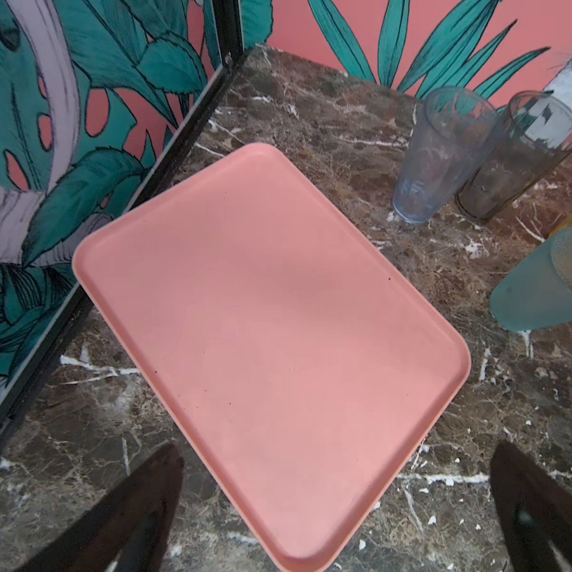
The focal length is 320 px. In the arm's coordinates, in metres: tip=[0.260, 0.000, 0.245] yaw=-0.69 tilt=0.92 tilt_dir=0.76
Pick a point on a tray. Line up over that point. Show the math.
Tray: at (262, 306)
Spot straight below the gripper: (289, 448)
Error right in the picture ≈ -0.038 m
Error up in the picture ≈ 0.134 m
Picture right, in the arm's axes = (cos(yaw), sin(yaw)) = (cos(-0.69), sin(-0.69)) = (0.771, -0.637)
Picture up, in the arm's axes = (-sin(yaw), cos(yaw)) = (0.637, 0.771)
Move = error right × picture right + error up × picture up = -0.038 × (0.771, -0.637) + 0.134 × (0.637, 0.771) = (0.056, 0.128) m
Target = tip + move = (0.260, 0.000) + (0.056, 0.128) = (0.316, 0.128) m
Distance to move = √(0.056² + 0.128²) = 0.140 m
Lined up to begin with (within 0.02 m)? 0.140 ≥ 0.02, so no
